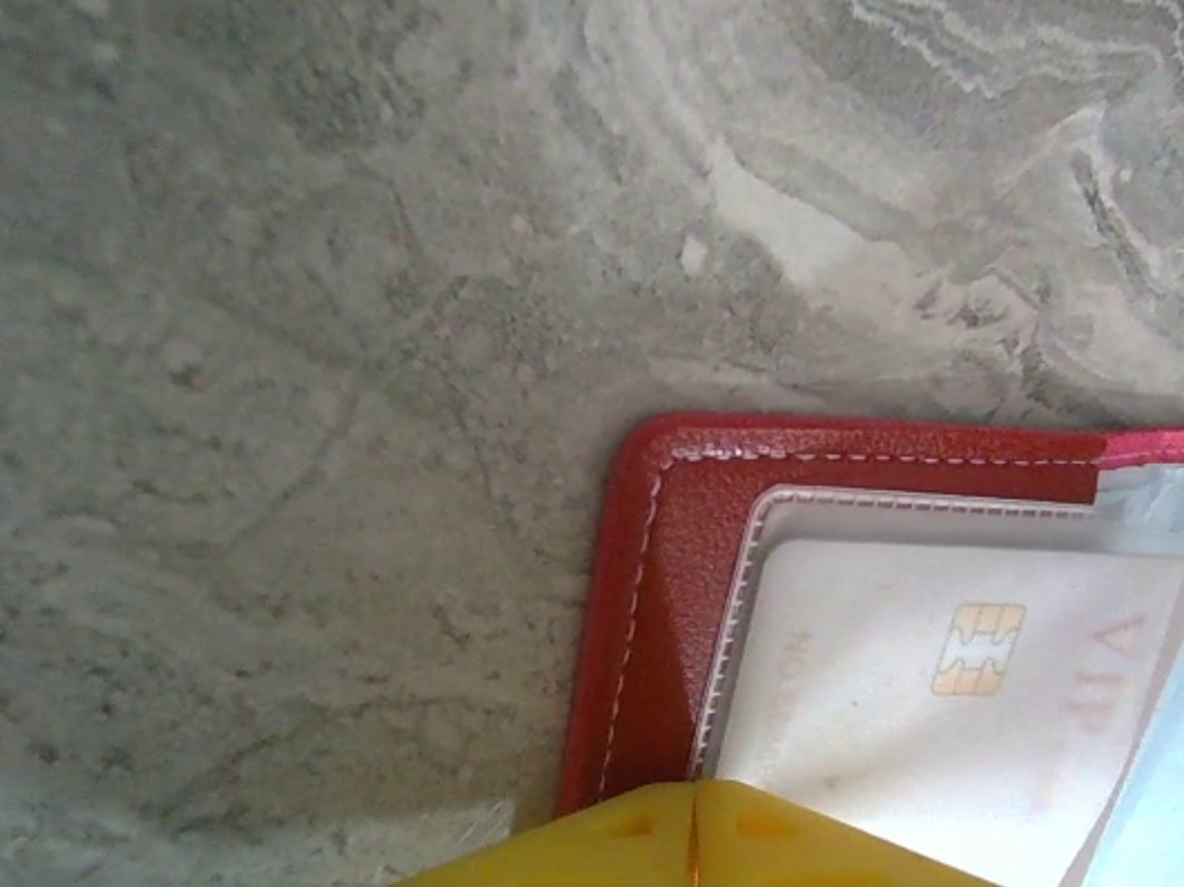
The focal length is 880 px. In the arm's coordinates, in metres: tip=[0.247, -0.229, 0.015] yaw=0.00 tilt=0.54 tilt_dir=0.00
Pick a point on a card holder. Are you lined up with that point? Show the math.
Card holder: at (643, 567)
Going straight down, the gripper lands at: (670, 801)
Gap right in the picture ≈ -0.004 m
Gap up in the picture ≈ 0.033 m
Picture right, in the arm's axes = (cos(yaw), sin(yaw)) = (cos(0.00), sin(0.00)) = (1.000, 0.000)
Picture up, in the arm's axes = (-sin(yaw), cos(yaw)) = (0.000, 1.000)
Move = gap right × picture right + gap up × picture up = -0.004 × (1.000, 0.000) + 0.033 × (0.000, 1.000) = (-0.004, 0.033) m
Target = tip + move = (0.247, -0.229) + (-0.004, 0.033) = (0.243, -0.196) m
Length of the move = √((-0.004)² + 0.033²) = 0.033 m
Lined up (within 0.02 m)? 0.033 ≥ 0.02, so no
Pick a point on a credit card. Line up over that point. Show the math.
Credit card: at (959, 678)
Going straight down, the gripper lands at: (670, 801)
Gap right in the picture ≈ 0.031 m
Gap up in the picture ≈ 0.012 m
Picture right, in the arm's axes = (cos(yaw), sin(yaw)) = (cos(0.00), sin(0.00)) = (1.000, 0.000)
Picture up, in the arm's axes = (-sin(yaw), cos(yaw)) = (0.000, 1.000)
Move = gap right × picture right + gap up × picture up = 0.031 × (1.000, 0.000) + 0.012 × (0.000, 1.000) = (0.031, 0.012) m
Target = tip + move = (0.247, -0.229) + (0.031, 0.012) = (0.278, -0.217) m
Length of the move = √(0.031² + 0.012²) = 0.033 m
Lined up to begin with (within 0.02 m)? 0.033 ≥ 0.02, so no
